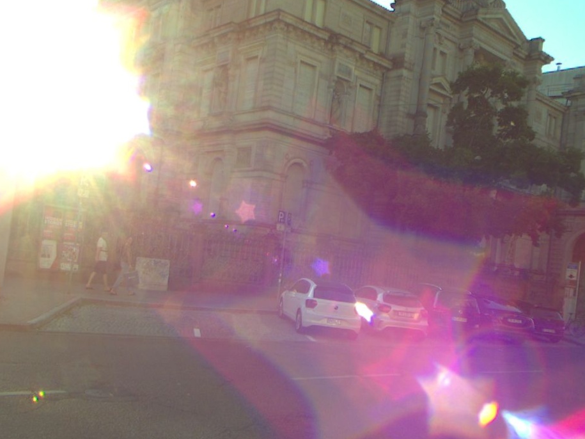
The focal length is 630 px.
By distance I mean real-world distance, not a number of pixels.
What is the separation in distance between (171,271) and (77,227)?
439 cm

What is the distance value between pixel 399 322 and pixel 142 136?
2269 cm

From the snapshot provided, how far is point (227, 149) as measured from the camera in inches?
1349

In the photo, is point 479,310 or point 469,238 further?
point 469,238

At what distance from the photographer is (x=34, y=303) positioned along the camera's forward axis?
45.5 ft

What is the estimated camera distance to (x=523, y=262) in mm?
49903

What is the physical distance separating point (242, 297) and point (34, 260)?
25.3ft

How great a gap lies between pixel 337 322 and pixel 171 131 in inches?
900

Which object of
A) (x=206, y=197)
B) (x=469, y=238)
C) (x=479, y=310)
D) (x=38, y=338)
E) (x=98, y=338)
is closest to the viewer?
(x=38, y=338)

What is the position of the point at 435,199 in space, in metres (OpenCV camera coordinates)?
(5.98, -0.76, 27.04)

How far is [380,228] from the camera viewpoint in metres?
37.1

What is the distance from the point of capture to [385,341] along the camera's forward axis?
18.5 metres

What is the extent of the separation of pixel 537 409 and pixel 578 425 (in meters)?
1.07

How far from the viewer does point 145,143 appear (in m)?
36.7

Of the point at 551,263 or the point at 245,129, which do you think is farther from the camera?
the point at 551,263

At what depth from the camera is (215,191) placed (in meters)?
35.5

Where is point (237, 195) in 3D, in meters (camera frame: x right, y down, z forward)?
(-2.94, -1.21, 33.48)

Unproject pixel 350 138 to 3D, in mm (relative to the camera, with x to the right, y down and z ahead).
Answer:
(2932, -3999, 33046)

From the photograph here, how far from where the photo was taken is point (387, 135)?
37.7 m

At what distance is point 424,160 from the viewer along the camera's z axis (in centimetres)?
3057

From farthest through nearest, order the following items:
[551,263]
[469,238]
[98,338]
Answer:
1. [551,263]
2. [469,238]
3. [98,338]

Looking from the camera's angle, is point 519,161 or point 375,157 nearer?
point 519,161

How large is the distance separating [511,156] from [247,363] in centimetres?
2273
